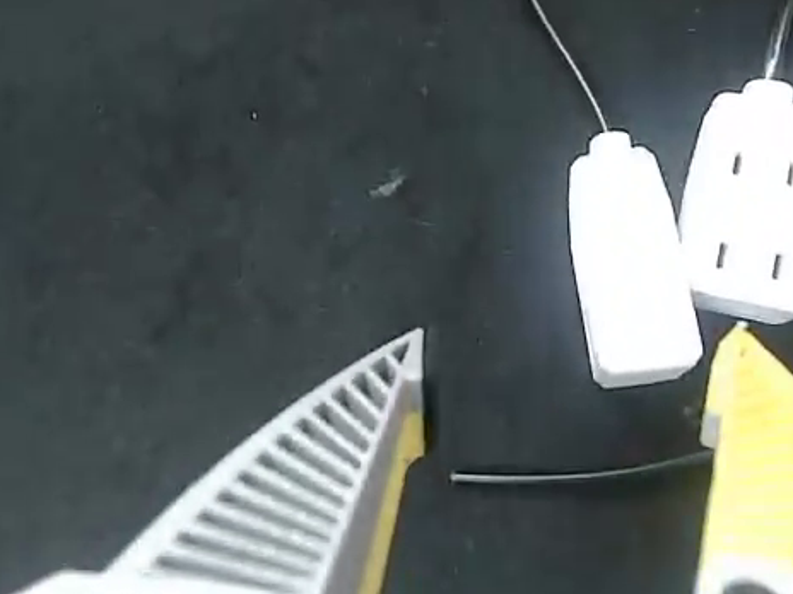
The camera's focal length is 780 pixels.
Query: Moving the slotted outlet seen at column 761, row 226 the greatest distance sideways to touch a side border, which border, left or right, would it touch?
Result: left
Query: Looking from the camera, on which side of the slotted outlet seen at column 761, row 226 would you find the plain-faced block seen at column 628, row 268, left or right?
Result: left
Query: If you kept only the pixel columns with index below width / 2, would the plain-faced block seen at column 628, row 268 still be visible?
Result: no
